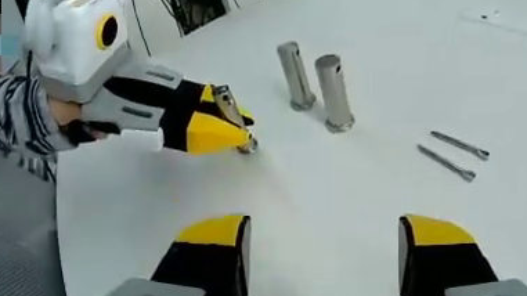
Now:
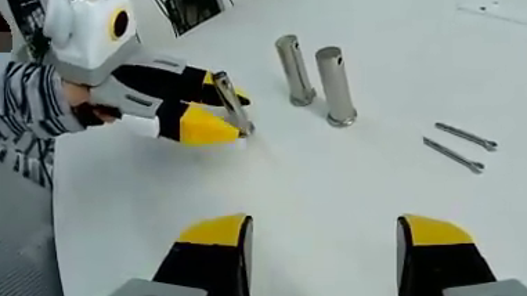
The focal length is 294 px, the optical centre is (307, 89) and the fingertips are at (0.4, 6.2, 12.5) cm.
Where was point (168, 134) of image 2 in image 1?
[173, 146]
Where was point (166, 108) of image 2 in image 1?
[170, 118]
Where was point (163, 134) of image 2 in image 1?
[168, 146]
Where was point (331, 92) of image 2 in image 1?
[329, 98]
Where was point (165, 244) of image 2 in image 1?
[165, 250]
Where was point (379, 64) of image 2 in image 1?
[379, 71]
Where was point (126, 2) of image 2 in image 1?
[115, 7]
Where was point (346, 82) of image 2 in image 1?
[344, 89]
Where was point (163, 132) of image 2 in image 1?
[168, 143]
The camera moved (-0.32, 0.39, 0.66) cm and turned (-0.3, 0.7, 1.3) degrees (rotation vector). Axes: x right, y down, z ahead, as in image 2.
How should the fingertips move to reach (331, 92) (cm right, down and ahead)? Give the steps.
Match in image 1: (329, 98)
Lens distortion: small
With the camera's turn undone = (329, 98) rotated by (0.3, -0.7, -1.3) degrees = (326, 96)
Shift in x = 326 - 331 = -5 px, too small to triangulate
Depth ≈ 22.5 cm
Right of the camera = (x - centre x) * depth / focal length = (331 - 307) * 22.5 / 294 = 1.8 cm
Down from the camera = (y - centre y) * depth / focal length = (92 - 89) * 22.5 / 294 = 0.2 cm
From the fingertips = (right, down, depth) - fingertips = (1.8, 0.2, 22.5) - (0.4, 6.2, 12.5) = (1.4, -6.0, 10.0) cm
If I closed now, would that point be between the fingertips? no
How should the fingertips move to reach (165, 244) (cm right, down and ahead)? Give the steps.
Match in image 1: (165, 250)
Lens distortion: too large to triangulate
Depth ≈ 17.8 cm
Right of the camera ≈ -10.6 cm
Down from the camera ≈ 11.5 cm
From the fingertips = (right, down, depth) - fingertips = (-10.6, 11.5, 17.8) - (0.4, 6.2, 12.5) = (-11.0, 5.3, 5.3) cm
If I closed now, would that point be between the fingertips? no
